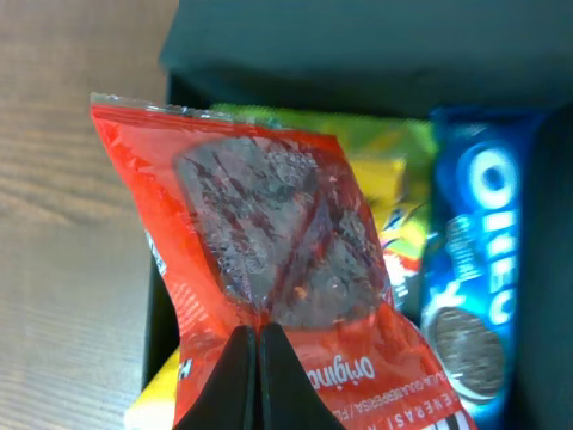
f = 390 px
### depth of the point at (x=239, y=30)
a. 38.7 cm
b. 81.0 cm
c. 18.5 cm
c

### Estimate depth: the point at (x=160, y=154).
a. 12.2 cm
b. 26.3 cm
a

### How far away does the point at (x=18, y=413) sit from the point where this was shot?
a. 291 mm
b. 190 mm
a

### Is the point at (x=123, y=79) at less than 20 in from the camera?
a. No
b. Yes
b

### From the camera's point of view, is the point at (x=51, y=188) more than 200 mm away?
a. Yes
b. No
a

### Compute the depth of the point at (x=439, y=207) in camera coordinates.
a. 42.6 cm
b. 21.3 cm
b

